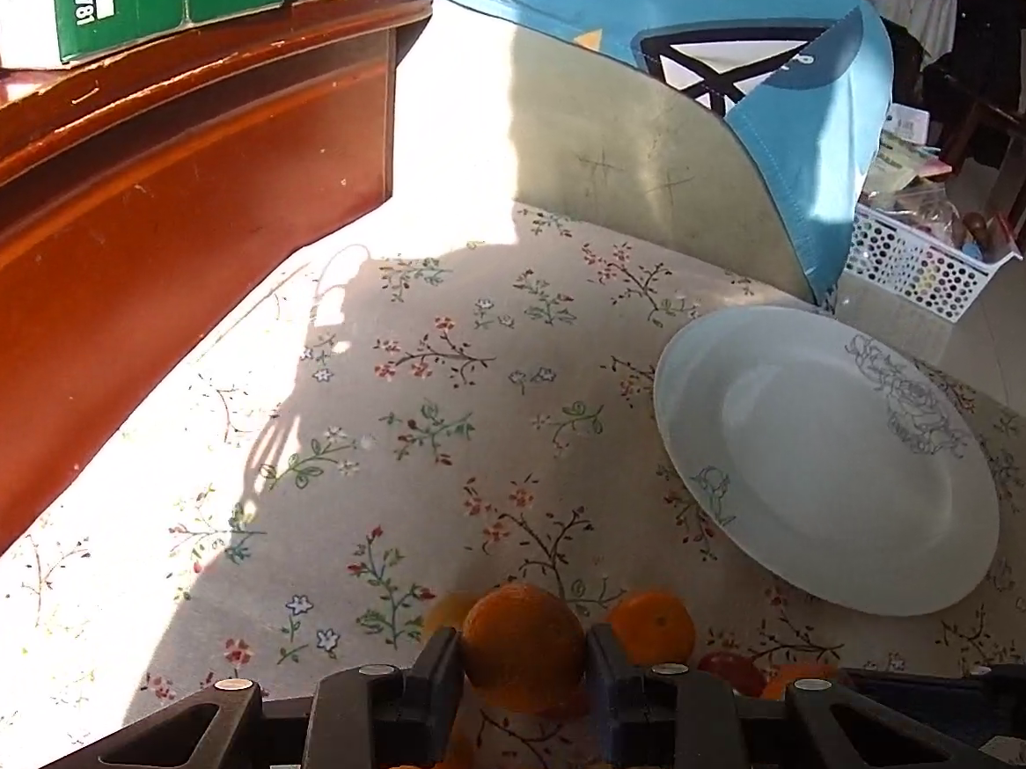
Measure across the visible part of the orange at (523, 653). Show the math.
Physical span ≈ 3.1 cm
Edge pixels: (523, 584), (523, 714)
Span in pixels = 714 - 584 = 130 px
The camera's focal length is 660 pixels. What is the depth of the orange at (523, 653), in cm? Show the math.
Depth = focal length · physical span / span in pixels = 660 · 3.1 / 130 = 15.7 cm
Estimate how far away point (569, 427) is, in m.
0.308
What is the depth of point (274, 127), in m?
0.300
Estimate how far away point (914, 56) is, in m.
1.677
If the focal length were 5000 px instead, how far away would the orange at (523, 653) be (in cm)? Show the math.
Depth = focal length · physical span / span in pixels = 5000 · 3.1 / 130 = 119.2 cm
